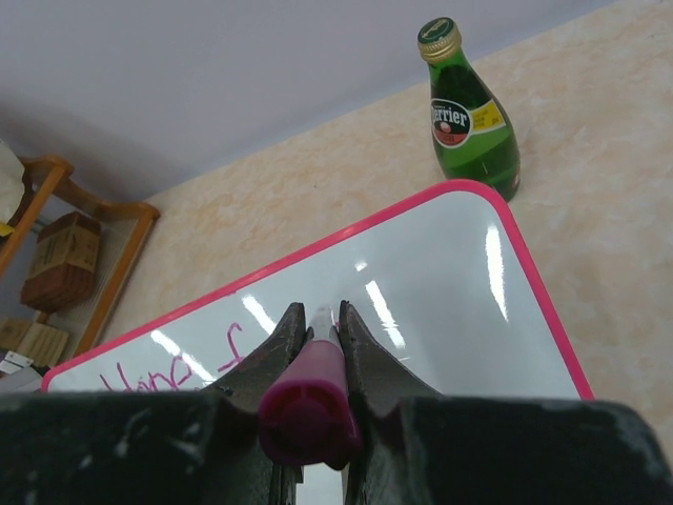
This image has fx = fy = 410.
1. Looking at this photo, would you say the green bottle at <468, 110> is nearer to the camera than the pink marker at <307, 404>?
no
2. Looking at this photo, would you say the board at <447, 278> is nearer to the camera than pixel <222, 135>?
yes
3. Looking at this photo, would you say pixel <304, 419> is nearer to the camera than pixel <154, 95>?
yes
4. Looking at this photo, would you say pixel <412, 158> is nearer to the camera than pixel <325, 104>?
yes
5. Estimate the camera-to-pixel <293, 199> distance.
55.8 centimetres
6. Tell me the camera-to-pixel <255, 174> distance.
62.9 centimetres
